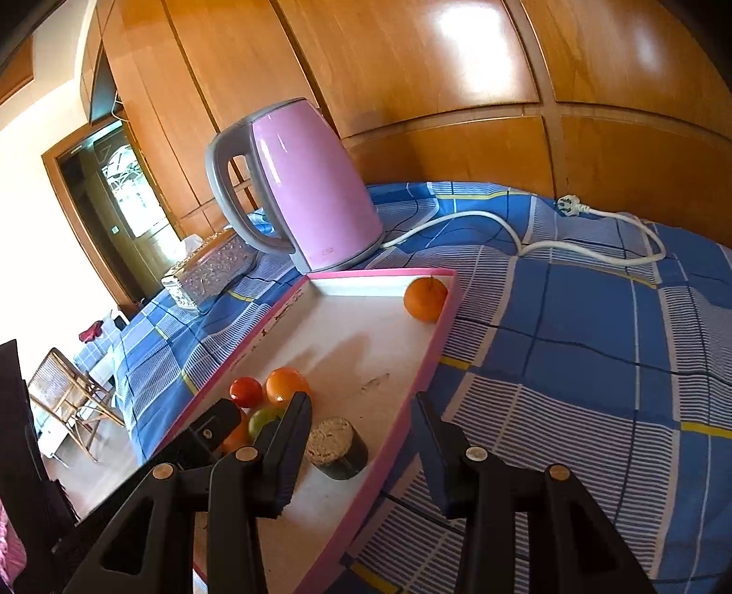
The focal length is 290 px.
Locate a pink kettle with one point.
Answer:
[300,185]

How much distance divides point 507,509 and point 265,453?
6.8 centimetres

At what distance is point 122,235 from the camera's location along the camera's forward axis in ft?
9.36

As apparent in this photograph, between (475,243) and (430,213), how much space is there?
0.16 metres

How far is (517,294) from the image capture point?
24.1 cm

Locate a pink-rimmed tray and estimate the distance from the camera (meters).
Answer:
(433, 355), 0.196 meters

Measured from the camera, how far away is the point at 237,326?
385 millimetres

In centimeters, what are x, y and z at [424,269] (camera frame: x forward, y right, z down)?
(26.6, 5.4, -2.6)

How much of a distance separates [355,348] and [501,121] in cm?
37.7

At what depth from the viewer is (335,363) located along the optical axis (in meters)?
0.25

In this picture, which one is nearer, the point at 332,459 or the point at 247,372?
the point at 332,459

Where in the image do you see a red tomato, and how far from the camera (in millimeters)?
(246,392), 222 millimeters

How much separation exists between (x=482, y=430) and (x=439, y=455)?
0.11m

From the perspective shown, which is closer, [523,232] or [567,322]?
[567,322]

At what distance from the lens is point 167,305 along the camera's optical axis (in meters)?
0.64

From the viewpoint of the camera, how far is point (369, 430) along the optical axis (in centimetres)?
18.1

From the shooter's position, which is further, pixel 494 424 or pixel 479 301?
pixel 479 301

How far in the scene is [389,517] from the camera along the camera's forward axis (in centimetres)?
12.8

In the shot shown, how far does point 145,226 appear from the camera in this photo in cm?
312.5

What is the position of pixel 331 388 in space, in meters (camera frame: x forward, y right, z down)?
(0.224, -0.028, 0.074)
